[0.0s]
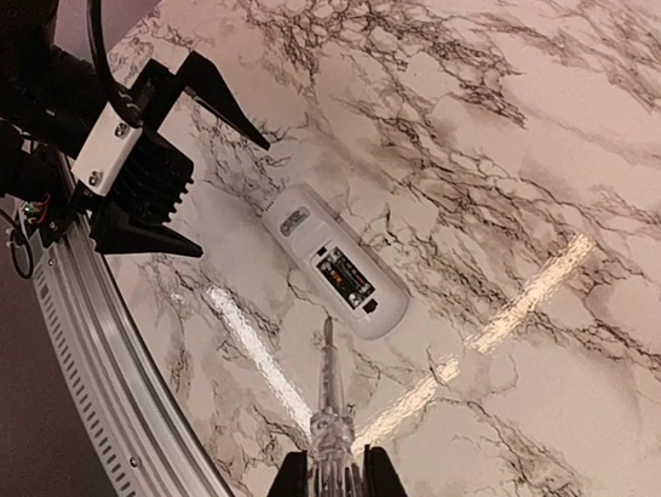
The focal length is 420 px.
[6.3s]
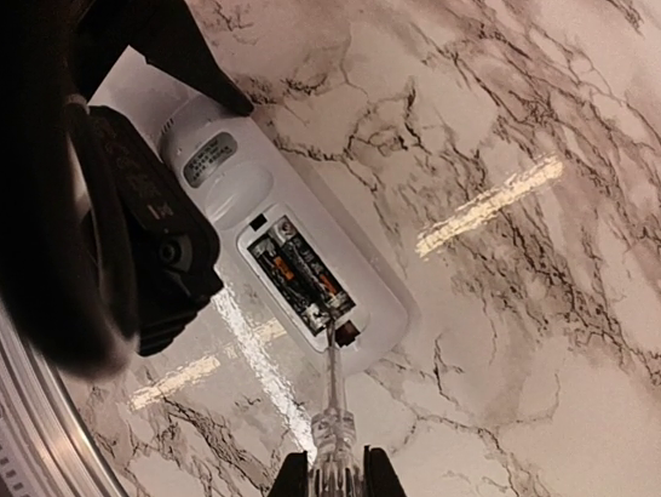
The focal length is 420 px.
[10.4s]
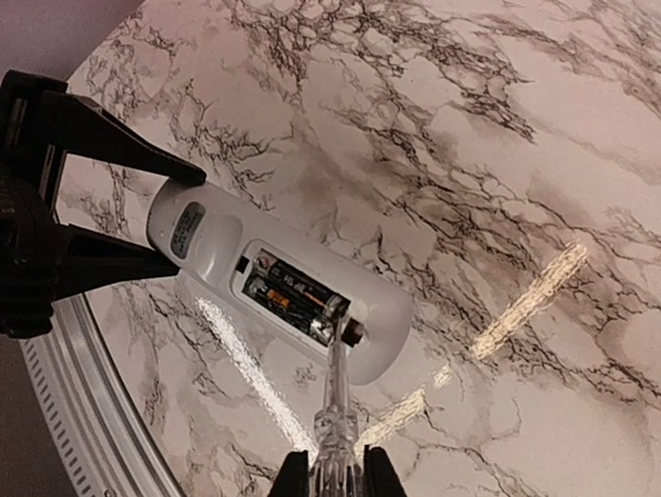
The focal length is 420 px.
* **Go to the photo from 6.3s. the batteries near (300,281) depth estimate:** 17 cm.
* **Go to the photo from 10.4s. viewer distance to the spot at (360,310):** 16 cm.
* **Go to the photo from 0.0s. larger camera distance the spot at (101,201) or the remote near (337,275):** The remote near (337,275).
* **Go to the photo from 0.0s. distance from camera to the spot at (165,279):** 38 cm.
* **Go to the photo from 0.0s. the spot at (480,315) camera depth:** 28 cm.
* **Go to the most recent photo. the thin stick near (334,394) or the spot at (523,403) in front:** The thin stick near (334,394).
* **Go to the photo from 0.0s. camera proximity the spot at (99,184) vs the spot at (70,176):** The spot at (99,184).
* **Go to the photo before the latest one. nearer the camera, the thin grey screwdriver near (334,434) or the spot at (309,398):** The thin grey screwdriver near (334,434).
